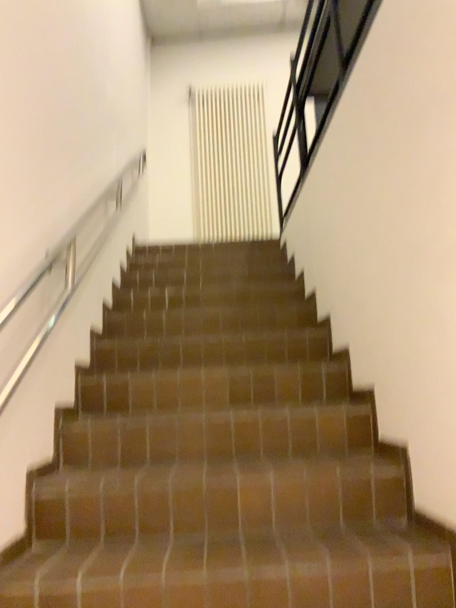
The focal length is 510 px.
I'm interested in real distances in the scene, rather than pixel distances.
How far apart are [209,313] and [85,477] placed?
5.05ft

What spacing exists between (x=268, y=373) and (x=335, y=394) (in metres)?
0.32

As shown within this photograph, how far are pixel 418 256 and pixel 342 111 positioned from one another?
102 cm

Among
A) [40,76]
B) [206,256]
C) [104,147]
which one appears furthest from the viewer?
[206,256]

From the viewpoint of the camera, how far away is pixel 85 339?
2.45 metres

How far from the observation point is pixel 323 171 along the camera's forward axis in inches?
98.0

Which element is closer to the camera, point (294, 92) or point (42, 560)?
point (42, 560)

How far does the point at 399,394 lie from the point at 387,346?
0.17m

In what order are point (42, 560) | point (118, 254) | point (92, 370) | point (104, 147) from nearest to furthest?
point (42, 560), point (92, 370), point (104, 147), point (118, 254)

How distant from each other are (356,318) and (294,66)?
160cm

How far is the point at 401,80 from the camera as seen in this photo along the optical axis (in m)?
1.51

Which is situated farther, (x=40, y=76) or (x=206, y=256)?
(x=206, y=256)

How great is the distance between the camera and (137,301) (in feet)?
11.1

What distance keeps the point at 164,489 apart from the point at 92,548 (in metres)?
0.27

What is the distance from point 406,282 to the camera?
1.52 m

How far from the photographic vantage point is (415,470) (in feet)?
4.98

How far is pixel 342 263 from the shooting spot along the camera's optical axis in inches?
88.2

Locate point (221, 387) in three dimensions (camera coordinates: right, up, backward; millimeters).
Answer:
(-27, -398, -2258)

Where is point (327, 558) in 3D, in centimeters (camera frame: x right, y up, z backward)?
(30, -79, -153)

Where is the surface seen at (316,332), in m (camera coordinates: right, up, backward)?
(0.48, -0.19, -2.73)

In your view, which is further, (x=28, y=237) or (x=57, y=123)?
(x=57, y=123)

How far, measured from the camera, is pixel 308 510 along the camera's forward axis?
1574mm

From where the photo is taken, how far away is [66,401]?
6.68 feet
